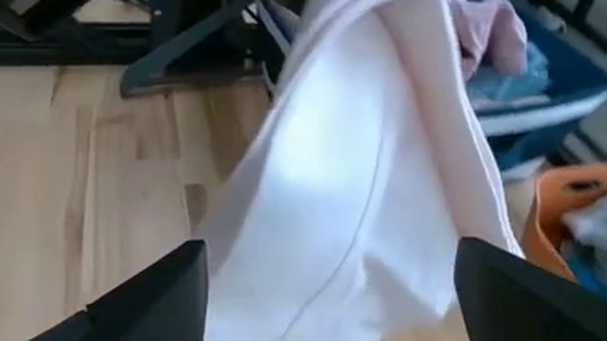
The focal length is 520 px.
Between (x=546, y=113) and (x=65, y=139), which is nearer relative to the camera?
(x=546, y=113)

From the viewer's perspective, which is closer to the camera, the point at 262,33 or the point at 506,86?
the point at 506,86

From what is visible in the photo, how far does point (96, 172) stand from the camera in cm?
49.2

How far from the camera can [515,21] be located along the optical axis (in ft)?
1.589

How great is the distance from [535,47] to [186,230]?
0.404 meters

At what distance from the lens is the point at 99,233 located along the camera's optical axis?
437 millimetres

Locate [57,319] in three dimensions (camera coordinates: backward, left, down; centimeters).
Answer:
(-37.1, 17.8, 10.7)

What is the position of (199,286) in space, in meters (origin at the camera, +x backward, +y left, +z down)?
(-0.094, 0.019, 0.021)

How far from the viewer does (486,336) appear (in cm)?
9.3

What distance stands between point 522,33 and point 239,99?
0.311 metres

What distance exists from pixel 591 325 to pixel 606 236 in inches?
15.13

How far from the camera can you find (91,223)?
444mm

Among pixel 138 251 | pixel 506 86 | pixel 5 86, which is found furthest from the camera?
pixel 5 86

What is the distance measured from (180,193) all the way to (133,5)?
1.313 ft

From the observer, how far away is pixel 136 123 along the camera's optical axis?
557 millimetres

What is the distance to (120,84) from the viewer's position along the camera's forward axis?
0.608 metres

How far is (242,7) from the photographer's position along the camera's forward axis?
0.646 metres

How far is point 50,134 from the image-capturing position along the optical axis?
52.4cm

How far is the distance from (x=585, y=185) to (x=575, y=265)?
0.095 meters

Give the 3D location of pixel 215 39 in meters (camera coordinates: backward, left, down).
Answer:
(-0.644, 0.109, -0.162)

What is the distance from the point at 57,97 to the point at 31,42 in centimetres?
10.3

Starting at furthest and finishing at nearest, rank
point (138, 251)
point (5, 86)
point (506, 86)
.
point (5, 86), point (506, 86), point (138, 251)
